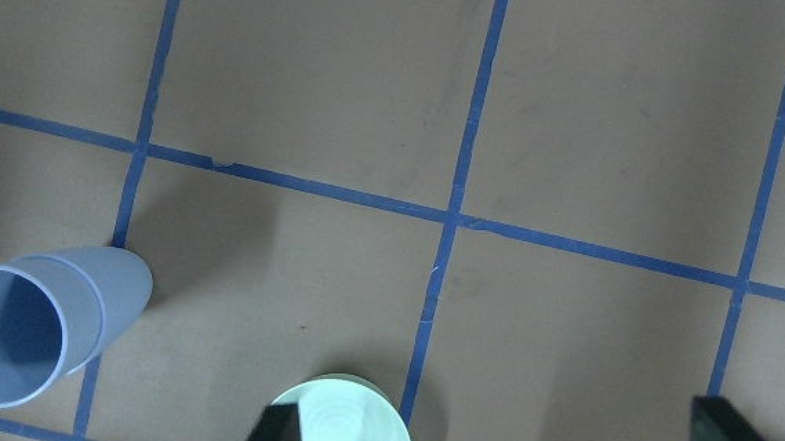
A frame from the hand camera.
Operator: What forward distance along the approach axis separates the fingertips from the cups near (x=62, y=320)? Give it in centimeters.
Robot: Along the tool axis, the cups near (x=62, y=320) sit beyond the tool tip by 19.1 cm.
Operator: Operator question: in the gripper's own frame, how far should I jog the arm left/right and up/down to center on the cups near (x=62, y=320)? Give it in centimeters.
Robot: To line the gripper up with the cups near (x=62, y=320) in its own frame, it should move 22.4 cm to the left and 4.0 cm down.
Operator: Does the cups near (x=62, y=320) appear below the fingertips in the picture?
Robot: No.
